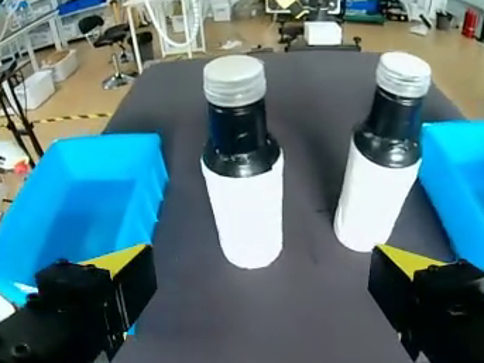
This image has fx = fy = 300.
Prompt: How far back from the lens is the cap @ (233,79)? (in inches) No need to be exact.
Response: approximately 7 in

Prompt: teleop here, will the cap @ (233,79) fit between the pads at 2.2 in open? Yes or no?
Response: yes

